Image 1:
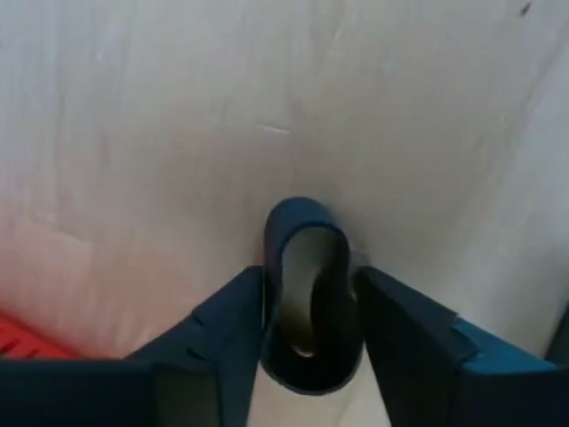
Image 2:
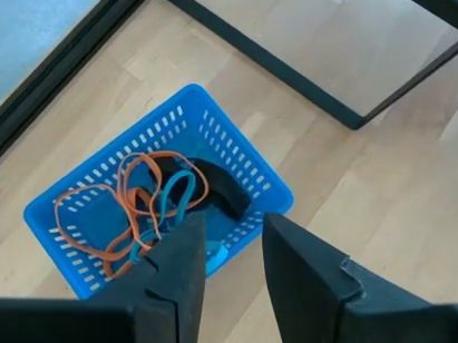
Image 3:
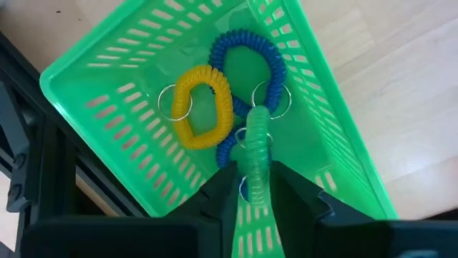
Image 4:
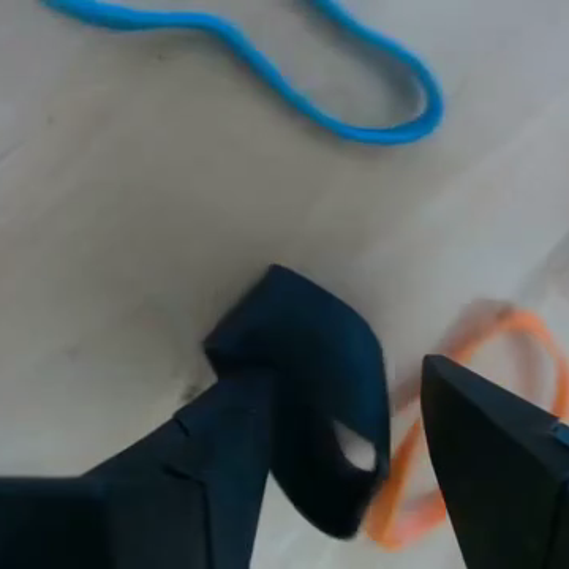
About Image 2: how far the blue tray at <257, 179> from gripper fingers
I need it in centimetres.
16.1
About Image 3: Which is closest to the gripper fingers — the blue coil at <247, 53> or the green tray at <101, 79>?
blue coil
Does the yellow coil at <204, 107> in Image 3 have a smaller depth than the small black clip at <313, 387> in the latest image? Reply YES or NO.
NO
